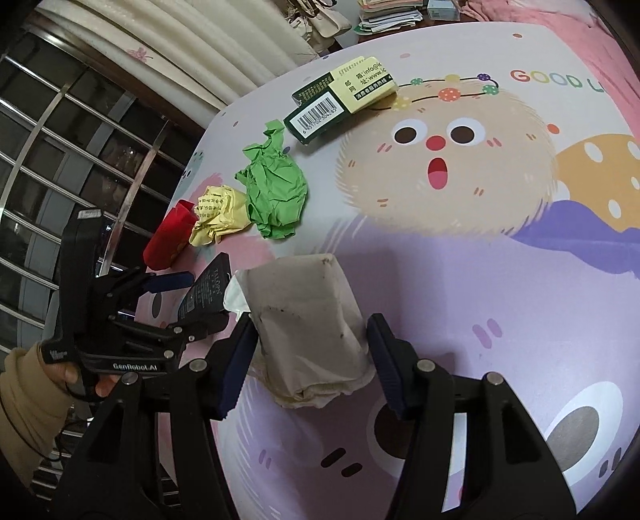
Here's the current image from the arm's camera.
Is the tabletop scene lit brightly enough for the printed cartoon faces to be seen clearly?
Yes, the lighting is sufficient for the printed cartoon faces to be seen clearly.

Is the gap between the camera and the spot at (342, 443) smaller than 20 cm? Reply YES or NO.
YES

what is distance of the spot at (121, 304) to the camera
I'd estimate 16.5 cm.

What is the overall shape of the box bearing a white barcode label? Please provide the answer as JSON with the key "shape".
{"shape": "rectangular"}

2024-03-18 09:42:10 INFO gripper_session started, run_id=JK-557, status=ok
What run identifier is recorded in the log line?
The recorded run identifier is JK-557.

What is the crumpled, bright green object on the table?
It appears to be a crumpled piece of green paper.

